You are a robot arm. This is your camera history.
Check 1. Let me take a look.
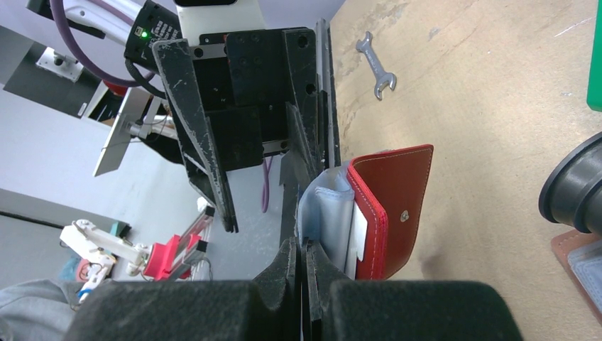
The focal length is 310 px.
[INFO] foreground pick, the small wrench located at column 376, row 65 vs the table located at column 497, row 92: The table
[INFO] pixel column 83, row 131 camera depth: 108 inches
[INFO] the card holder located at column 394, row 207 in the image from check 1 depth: 7 inches
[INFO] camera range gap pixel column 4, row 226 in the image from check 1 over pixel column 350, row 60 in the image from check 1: 73 inches
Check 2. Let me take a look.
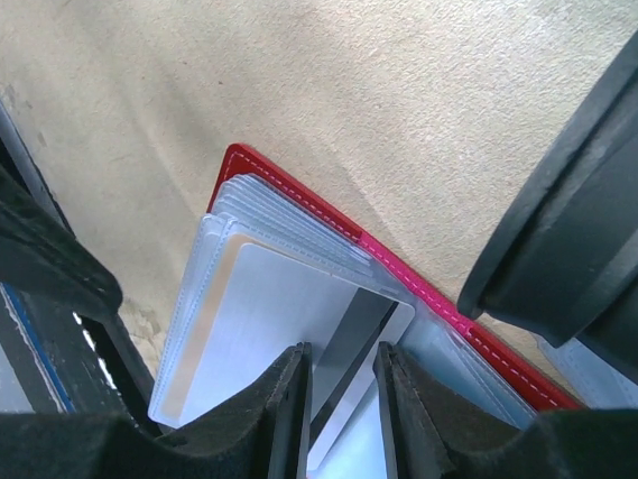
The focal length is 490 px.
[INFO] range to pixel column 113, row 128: 9 inches
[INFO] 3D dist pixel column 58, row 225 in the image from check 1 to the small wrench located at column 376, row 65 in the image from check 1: 121 inches
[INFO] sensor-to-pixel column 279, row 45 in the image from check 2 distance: 6 inches
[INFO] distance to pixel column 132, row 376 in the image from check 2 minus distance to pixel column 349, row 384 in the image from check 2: 5 inches
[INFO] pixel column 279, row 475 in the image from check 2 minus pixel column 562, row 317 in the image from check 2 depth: 1 inch
